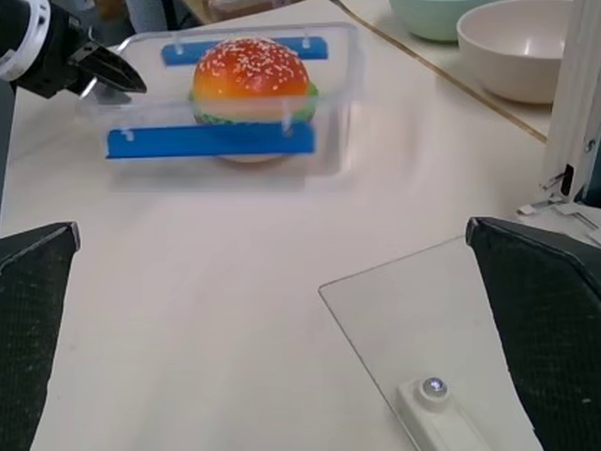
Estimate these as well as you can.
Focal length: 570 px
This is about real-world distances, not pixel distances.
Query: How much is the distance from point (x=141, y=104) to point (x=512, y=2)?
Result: 33.4cm
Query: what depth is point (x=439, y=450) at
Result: 23.4cm
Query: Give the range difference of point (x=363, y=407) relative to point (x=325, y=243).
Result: -9.0cm
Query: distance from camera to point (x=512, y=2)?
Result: 49.6cm
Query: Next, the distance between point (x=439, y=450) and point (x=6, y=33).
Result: 35.5cm
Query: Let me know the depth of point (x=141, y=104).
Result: 38.4cm
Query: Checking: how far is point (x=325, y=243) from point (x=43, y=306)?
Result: 27.0cm
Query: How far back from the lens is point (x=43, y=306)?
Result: 8.3cm
